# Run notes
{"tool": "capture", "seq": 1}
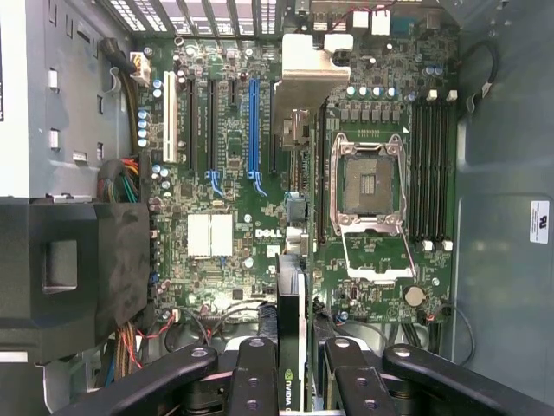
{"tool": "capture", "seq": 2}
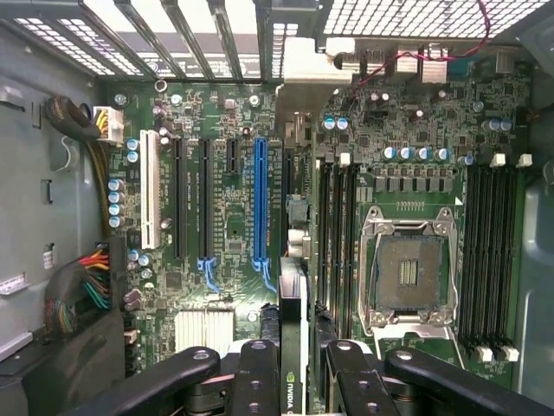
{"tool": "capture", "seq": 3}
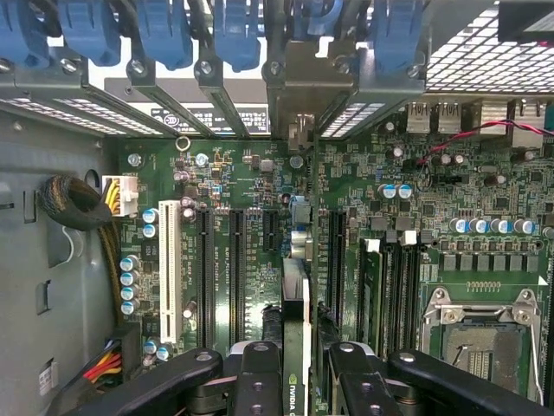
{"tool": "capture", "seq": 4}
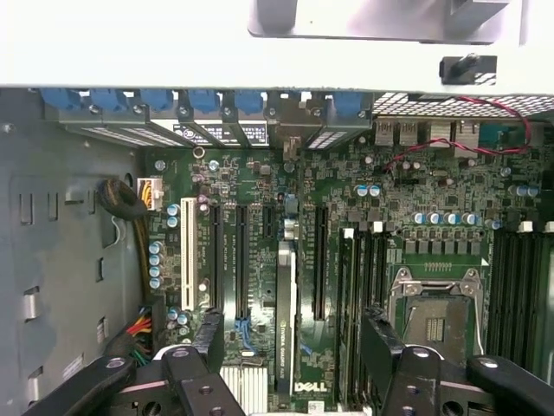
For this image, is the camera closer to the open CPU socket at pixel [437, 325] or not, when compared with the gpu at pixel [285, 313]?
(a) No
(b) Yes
a

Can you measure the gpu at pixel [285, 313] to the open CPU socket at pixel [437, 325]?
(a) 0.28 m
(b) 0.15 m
b

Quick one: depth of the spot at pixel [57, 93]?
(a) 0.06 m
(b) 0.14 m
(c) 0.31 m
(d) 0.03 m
b

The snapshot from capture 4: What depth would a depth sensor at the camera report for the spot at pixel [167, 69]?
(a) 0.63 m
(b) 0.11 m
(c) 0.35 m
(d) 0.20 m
b

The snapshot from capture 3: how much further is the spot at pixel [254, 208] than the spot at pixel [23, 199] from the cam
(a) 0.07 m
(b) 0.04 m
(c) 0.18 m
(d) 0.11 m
a

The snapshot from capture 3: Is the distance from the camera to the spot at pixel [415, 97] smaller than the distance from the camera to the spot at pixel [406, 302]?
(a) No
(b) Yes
b

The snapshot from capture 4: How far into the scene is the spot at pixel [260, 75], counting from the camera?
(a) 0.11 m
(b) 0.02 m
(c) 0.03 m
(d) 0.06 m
a

